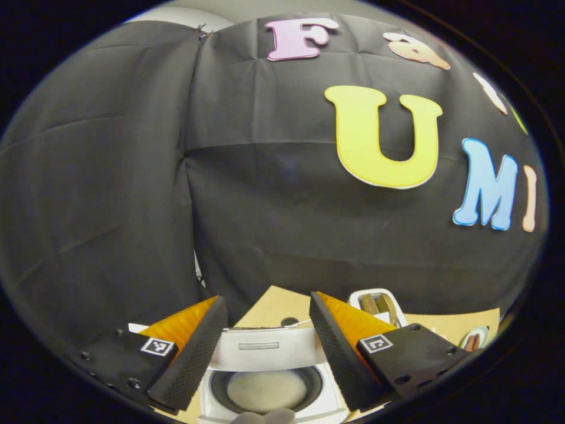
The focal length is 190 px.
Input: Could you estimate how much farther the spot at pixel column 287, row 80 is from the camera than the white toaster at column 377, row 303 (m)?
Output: 0.070
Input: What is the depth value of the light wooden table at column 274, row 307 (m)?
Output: 0.623
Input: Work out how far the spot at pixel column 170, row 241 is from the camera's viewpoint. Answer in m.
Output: 0.644
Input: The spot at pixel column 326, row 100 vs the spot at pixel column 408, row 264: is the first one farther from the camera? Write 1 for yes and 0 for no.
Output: 0
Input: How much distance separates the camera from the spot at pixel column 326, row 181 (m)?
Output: 0.543
